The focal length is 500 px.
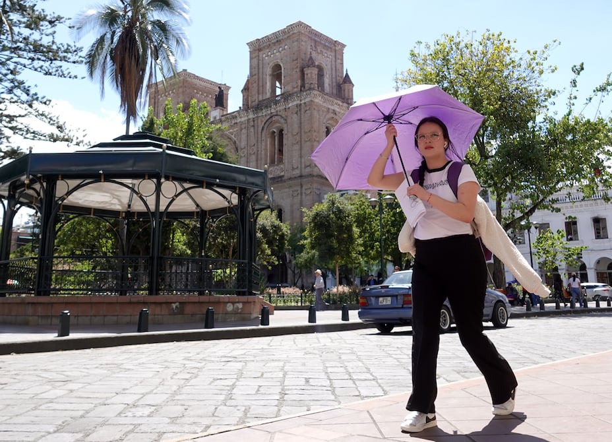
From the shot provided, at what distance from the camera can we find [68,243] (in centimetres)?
2373

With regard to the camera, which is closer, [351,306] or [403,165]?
[403,165]

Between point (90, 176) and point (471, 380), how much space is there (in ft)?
33.3

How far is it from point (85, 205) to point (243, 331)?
8.11 m

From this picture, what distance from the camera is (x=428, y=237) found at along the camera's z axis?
10.4 feet

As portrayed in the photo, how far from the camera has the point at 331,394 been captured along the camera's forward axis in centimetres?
435

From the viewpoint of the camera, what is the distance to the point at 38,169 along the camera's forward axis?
11570mm

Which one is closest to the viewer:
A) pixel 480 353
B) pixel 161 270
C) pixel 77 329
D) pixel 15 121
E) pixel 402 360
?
pixel 480 353

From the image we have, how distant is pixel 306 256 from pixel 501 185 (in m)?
21.2

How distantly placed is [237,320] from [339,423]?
33.2 feet

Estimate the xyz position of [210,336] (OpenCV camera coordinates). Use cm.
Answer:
(-188, 226, 988)

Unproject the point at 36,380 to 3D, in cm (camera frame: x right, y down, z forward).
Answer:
(-273, 162, 511)

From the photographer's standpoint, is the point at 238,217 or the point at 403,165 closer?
the point at 403,165

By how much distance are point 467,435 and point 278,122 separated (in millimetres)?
54174

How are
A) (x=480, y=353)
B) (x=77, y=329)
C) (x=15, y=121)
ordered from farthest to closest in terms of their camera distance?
1. (x=15, y=121)
2. (x=77, y=329)
3. (x=480, y=353)

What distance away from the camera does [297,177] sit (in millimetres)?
52500

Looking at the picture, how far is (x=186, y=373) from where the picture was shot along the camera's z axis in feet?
18.1

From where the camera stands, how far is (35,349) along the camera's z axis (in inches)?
307

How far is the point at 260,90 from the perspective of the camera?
57500mm

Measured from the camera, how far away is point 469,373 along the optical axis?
5.49 meters

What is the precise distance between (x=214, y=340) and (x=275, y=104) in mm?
47571

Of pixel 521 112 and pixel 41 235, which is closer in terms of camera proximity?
pixel 41 235

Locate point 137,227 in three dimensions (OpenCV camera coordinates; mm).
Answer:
(-6813, 280, 20344)
